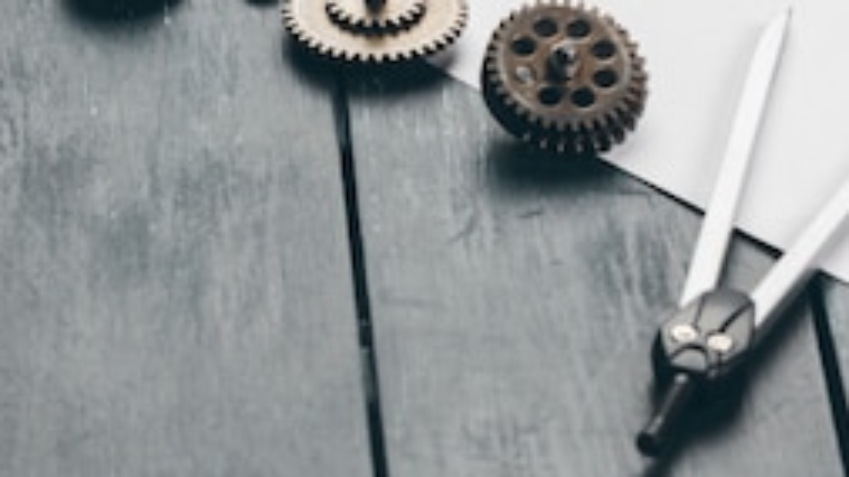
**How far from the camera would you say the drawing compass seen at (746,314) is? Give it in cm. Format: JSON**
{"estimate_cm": 82.9}

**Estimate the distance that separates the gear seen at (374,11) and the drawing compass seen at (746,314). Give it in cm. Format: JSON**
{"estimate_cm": 10.0}

